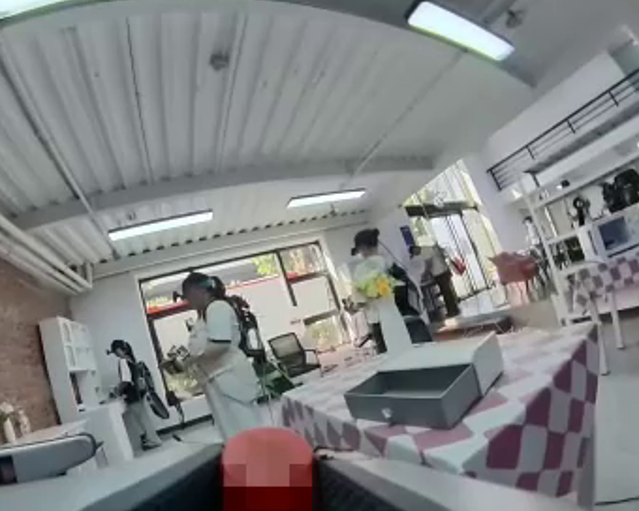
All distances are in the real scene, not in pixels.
point (190, 171) ↔ point (49, 470) distance - 3.19 metres
pixel of the box - (429, 386)
z offset point (124, 310) from point (438, 87) - 0.87 metres
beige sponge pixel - no beige sponge in view
